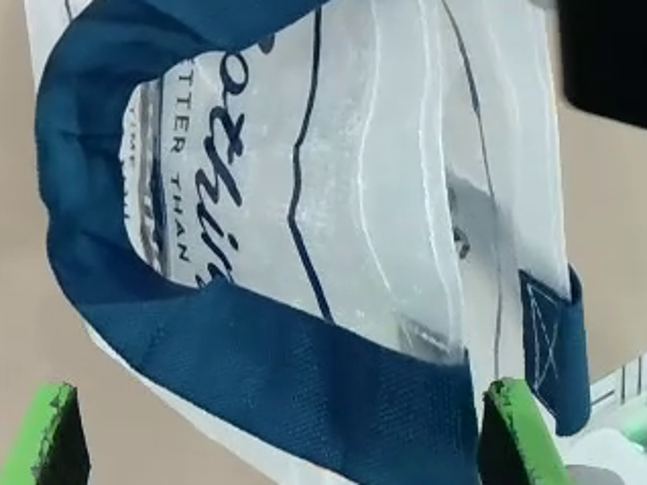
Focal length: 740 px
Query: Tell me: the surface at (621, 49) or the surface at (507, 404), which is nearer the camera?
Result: the surface at (621, 49)
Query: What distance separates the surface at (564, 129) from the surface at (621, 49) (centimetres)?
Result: 49.9 centimeters
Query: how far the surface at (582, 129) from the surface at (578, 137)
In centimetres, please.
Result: 0.8 centimeters
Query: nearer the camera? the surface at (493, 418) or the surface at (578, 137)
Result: the surface at (493, 418)
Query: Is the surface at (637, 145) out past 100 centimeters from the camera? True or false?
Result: false
